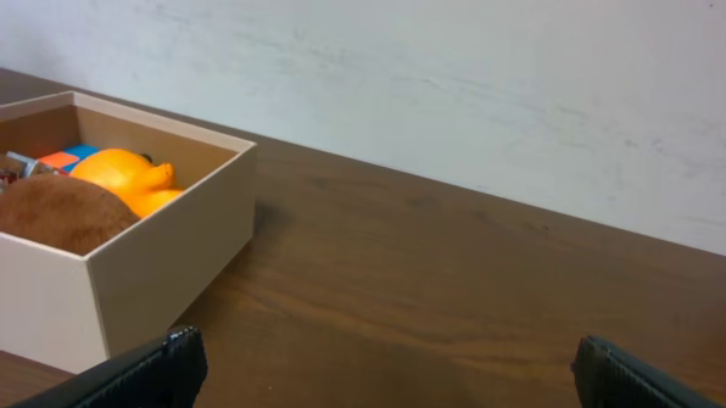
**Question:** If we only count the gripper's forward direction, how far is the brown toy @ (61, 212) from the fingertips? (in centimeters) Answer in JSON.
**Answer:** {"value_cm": 13.8}

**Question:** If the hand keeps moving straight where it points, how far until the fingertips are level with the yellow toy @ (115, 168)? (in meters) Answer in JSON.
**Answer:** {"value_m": 0.230}

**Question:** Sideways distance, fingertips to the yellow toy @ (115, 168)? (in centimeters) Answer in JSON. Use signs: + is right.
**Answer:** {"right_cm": -22.0}

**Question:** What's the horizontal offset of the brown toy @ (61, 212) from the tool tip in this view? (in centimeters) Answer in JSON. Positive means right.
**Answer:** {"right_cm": -19.2}

